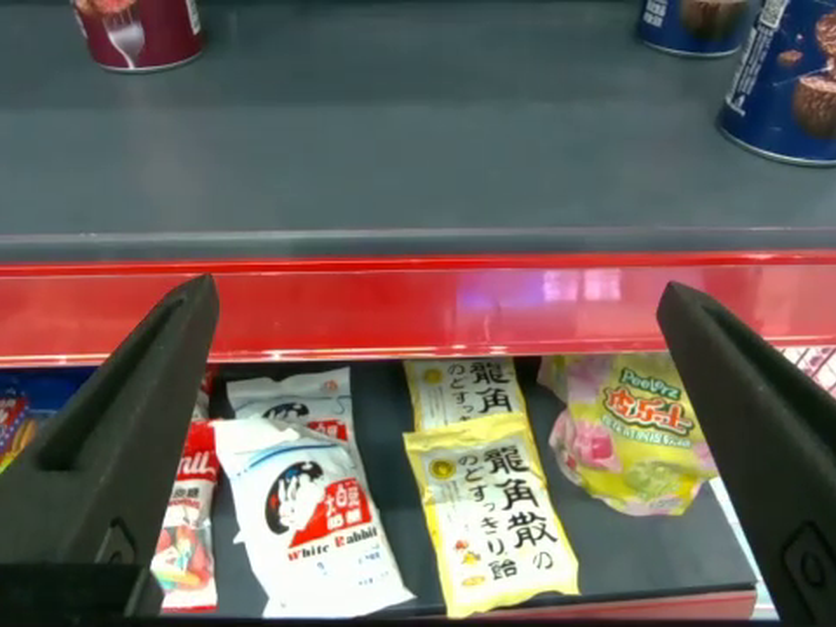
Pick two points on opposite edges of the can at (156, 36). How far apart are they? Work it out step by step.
Actual size ≈ 5.7 cm
Edges: (84, 36), (201, 36)
Size in pixels = 201 - 84 = 117 px
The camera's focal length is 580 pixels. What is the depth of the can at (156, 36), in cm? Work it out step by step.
Distance from the camera = focal length · actual size / size in pixels = 580 · 5.7 / 117 = 28.3 cm
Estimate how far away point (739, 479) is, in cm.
10.0
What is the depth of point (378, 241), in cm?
19.6
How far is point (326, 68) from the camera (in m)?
0.290
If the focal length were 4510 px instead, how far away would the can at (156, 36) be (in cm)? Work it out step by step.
Distance from the camera = focal length · actual size / size in pixels = 4510 · 5.7 / 117 = 219.7 cm
